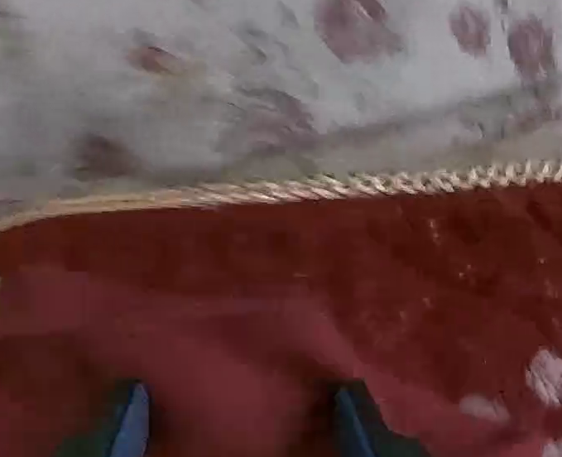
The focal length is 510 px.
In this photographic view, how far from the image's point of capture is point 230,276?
194mm

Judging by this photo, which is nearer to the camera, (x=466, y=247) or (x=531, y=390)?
(x=531, y=390)

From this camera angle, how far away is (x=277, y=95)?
0.184m

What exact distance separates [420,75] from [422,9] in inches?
0.97

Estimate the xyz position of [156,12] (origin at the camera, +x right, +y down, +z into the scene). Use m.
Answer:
(-0.044, -0.080, 0.171)

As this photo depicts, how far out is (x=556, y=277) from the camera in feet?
0.562

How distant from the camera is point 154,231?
0.205 meters

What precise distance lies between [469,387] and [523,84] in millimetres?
113

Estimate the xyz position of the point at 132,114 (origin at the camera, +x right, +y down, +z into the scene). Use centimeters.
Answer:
(-5.8, -4.6, 19.2)

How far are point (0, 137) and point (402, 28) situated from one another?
0.173 m

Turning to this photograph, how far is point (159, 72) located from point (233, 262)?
0.079 meters

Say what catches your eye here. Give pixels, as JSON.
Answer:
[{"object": "maroon garment", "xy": [230, 351]}]

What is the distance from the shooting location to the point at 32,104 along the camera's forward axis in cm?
19.1

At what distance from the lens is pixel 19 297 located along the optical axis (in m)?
0.176

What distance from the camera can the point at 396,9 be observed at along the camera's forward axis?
0.166 metres

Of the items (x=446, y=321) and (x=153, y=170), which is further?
(x=153, y=170)

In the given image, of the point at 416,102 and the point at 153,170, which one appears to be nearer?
the point at 416,102

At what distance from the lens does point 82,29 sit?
6.88 inches
